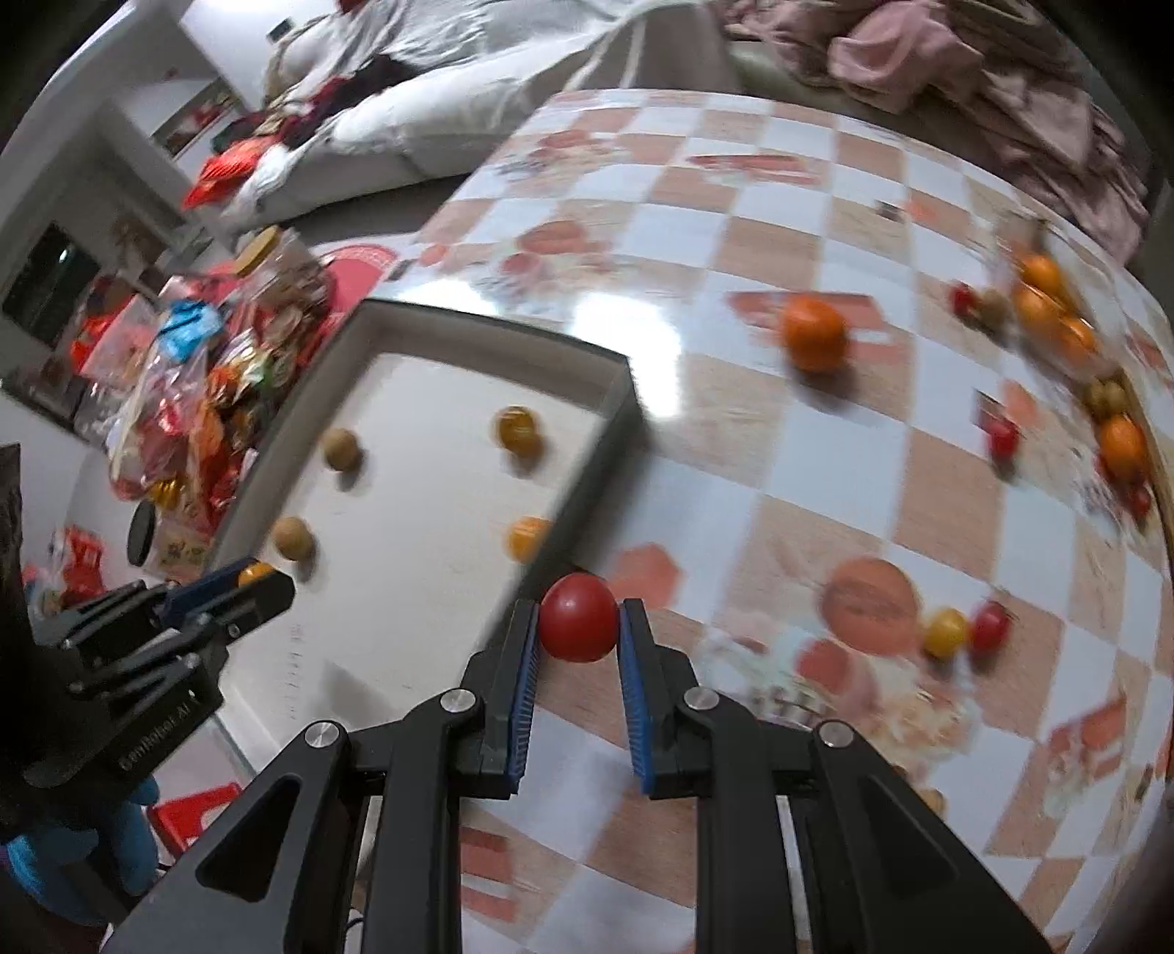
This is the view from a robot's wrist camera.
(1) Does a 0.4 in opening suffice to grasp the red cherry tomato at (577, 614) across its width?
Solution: No
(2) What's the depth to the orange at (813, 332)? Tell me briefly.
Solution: Its depth is about 7.1 in.
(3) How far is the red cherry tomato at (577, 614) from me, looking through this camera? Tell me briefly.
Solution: I'd say 4.4 in.
